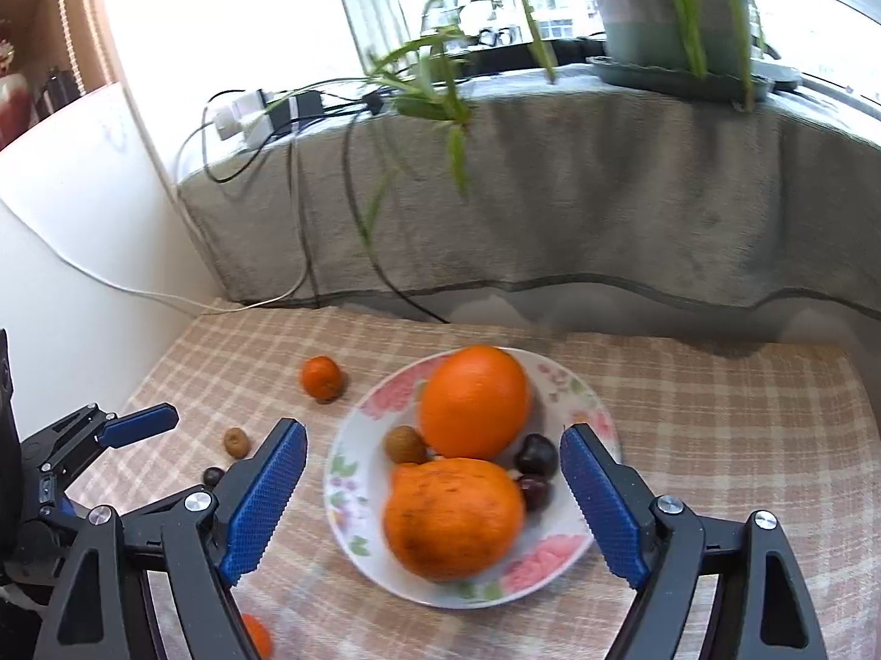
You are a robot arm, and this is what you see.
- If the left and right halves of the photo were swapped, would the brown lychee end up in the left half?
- no
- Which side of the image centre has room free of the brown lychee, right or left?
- right
